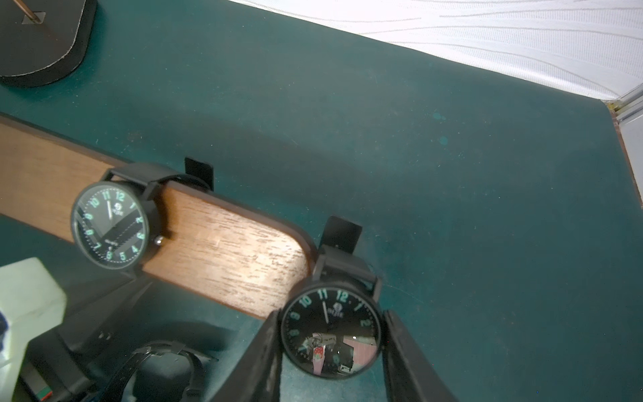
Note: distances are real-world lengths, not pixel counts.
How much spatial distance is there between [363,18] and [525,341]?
508mm

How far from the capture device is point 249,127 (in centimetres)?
32.8

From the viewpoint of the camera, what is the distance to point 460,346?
0.248 meters

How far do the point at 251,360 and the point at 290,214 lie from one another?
22.2 centimetres

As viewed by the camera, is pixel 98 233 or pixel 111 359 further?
pixel 111 359

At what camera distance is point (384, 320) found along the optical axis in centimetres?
8.8

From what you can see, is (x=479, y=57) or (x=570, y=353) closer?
(x=570, y=353)

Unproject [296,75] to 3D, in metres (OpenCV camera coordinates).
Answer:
(-0.054, -0.187, 0.374)

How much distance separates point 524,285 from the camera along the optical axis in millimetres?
280

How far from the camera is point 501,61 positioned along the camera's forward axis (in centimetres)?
41.1

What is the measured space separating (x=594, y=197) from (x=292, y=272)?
47.7 centimetres

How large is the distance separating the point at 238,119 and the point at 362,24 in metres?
0.284

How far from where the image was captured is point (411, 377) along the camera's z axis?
0.204ft

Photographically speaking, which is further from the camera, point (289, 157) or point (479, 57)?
point (479, 57)

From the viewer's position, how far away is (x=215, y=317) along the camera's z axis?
0.781ft

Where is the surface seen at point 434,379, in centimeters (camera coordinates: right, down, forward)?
(2.9, 4.7, 6.1)

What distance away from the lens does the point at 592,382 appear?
248mm

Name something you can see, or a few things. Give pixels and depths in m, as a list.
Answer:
- crossbar [222,251]: 0.114 m
- watch [327,348]: 0.088 m
